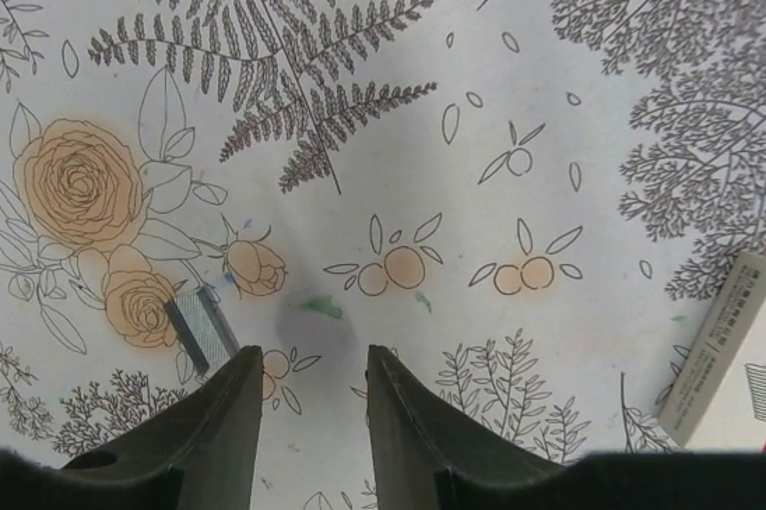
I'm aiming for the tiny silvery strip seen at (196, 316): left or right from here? left
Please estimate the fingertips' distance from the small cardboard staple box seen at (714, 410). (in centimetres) 10.6
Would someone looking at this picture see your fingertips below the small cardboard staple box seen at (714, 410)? no
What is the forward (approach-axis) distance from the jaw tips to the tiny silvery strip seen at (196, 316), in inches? 0.9
